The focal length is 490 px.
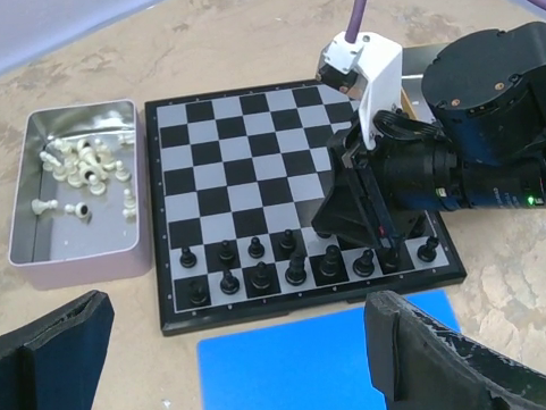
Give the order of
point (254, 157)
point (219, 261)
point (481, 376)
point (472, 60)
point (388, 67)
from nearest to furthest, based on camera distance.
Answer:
point (481, 376) < point (472, 60) < point (388, 67) < point (219, 261) < point (254, 157)

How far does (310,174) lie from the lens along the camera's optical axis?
1.672ft

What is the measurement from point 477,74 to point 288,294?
24.7cm

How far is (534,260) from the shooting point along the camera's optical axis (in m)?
0.473

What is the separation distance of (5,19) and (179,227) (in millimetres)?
384

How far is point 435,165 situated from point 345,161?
0.063 m

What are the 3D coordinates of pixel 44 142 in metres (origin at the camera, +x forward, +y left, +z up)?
(0.530, 0.249, 0.068)

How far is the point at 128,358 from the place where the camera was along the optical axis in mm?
417

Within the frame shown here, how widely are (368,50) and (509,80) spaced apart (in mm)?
110

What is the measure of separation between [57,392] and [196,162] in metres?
0.424

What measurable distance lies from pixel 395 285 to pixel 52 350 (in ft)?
1.226

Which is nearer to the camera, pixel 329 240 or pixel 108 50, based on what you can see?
pixel 329 240

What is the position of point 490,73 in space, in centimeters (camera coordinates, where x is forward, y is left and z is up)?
(25.9, -11.5, 6.9)

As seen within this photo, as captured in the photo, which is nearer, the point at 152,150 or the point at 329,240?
the point at 329,240

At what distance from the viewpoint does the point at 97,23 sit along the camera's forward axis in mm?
687

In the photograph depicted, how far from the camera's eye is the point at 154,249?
47.2 centimetres

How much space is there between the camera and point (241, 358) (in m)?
0.413

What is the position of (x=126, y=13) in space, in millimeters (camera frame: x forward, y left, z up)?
(702, 210, 274)

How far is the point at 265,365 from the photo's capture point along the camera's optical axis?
409 mm

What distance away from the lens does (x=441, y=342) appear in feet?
0.332

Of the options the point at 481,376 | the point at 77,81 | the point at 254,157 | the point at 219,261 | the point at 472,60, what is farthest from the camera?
the point at 77,81

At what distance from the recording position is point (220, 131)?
544mm

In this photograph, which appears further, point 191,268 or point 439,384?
point 191,268
